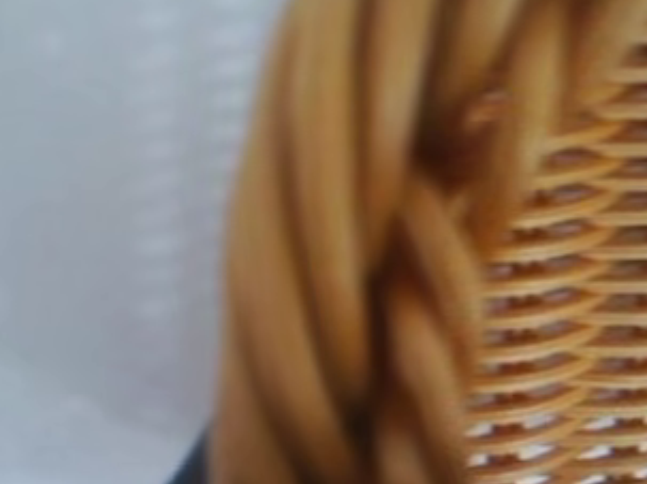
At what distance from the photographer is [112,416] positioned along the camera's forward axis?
20.0 cm

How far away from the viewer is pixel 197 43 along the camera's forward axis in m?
0.183

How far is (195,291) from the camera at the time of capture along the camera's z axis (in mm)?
197

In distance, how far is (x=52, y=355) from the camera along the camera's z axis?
7.55 inches

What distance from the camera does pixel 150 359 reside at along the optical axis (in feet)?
0.651

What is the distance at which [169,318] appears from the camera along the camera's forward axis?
7.76 inches

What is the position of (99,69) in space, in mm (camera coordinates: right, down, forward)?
(-36, -28, 179)

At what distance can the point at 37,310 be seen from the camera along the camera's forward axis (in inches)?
7.42

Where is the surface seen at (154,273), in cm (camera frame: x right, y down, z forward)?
(-3.0, 0.6, 19.3)

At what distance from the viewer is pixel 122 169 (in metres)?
0.185

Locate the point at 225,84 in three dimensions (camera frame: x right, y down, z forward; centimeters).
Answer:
(-1.7, -2.7, 18.7)

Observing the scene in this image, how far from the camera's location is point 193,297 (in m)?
0.197

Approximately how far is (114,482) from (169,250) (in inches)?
1.82
